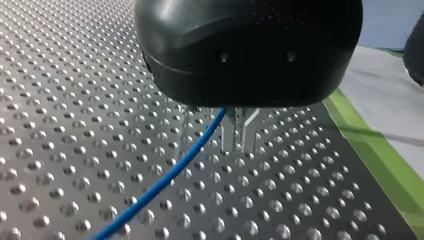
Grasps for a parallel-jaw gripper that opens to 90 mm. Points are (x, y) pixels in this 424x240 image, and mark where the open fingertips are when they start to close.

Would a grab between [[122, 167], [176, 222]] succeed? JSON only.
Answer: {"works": false, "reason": "slips"}

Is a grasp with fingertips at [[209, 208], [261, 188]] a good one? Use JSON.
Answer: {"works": false, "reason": "misses"}

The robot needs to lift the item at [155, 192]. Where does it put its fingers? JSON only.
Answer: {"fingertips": [[178, 155], [204, 175]]}

